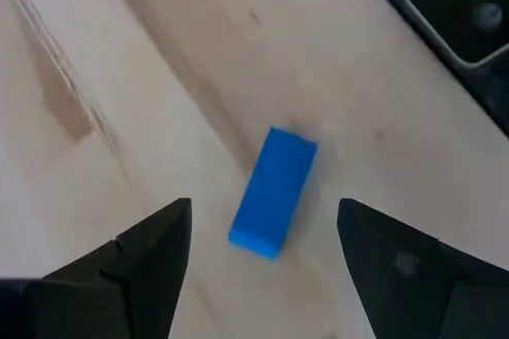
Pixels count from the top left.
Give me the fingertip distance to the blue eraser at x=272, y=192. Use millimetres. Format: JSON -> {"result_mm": 23}
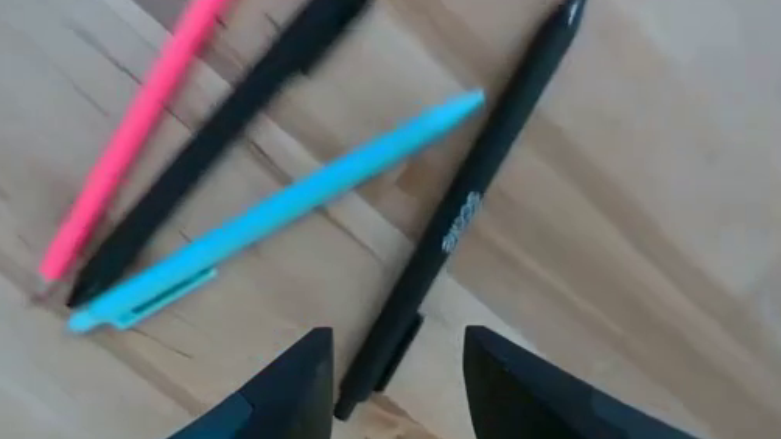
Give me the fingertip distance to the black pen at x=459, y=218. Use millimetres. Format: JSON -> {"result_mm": 57}
